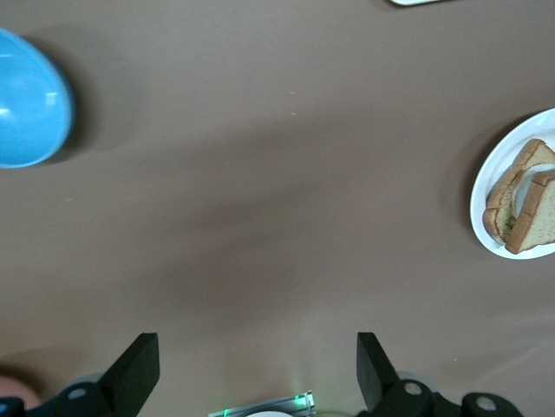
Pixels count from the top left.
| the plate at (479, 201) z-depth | 472 mm. |
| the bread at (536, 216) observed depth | 424 mm. |
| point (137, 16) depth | 360 mm. |
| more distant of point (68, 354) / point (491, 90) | Point (68, 354). |
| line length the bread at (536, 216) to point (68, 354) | 696 mm. |
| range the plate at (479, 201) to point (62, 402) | 515 mm. |
